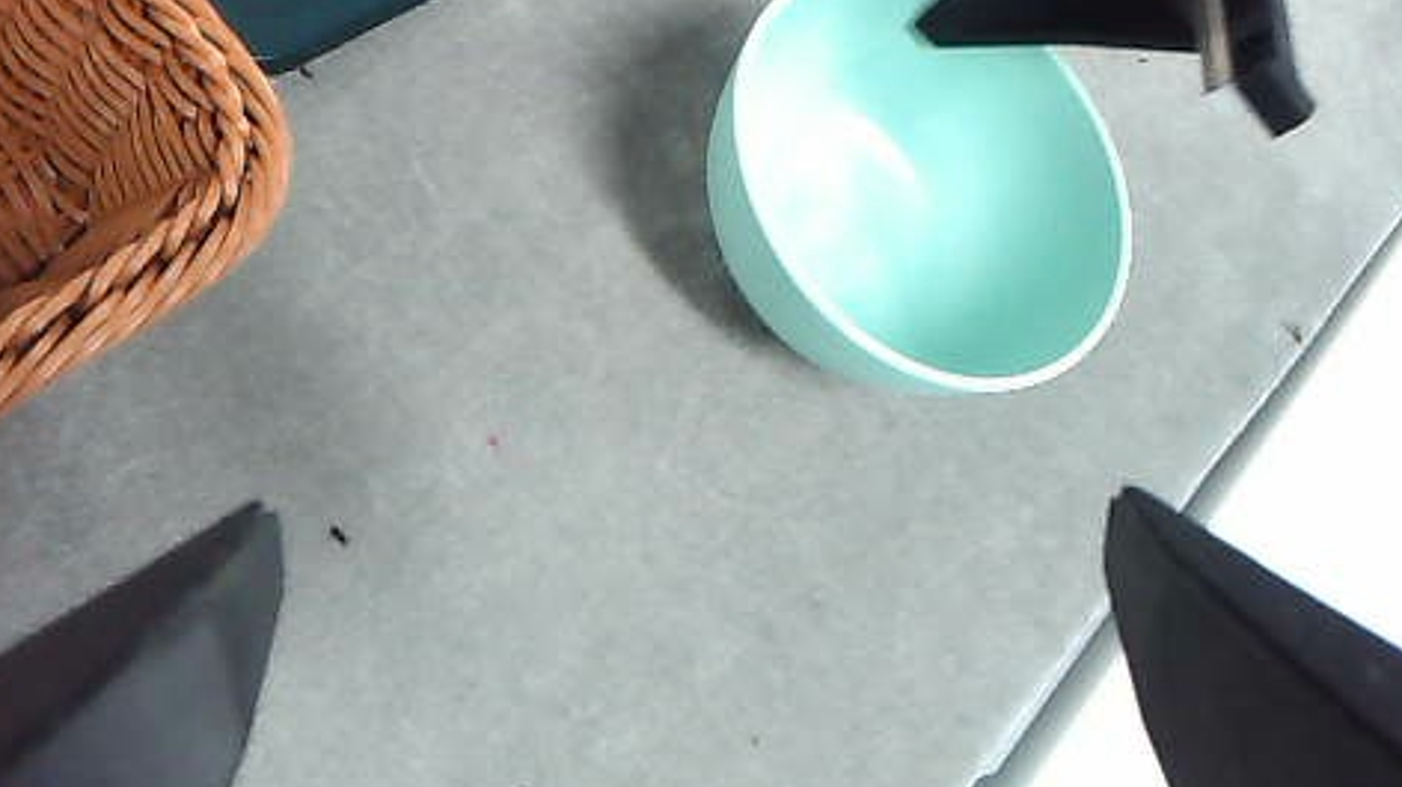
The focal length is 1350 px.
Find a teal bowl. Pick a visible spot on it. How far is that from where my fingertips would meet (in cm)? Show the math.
Where the fingertips would meet: pixel (710, 534), depth ≈ 12.3 cm
Teal bowl: pixel (919, 200), depth ≈ 41.7 cm
Ahead = object depth - fingertip depth = 41.7 - 12.3 = 29.4 cm
Right of the fingertips ≈ 6.7 cm
Down from the fingertips ≈ -3.3 cm
Straight-line distance = √(ahead² + right² + down²) = √(29.4² + 6.7² + (-3.3)²) = 30.3 cm
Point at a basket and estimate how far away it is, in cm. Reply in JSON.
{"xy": [60, 141], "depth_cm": 31.1}
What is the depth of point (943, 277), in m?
0.40
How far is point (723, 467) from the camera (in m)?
0.36
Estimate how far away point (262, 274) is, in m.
0.33
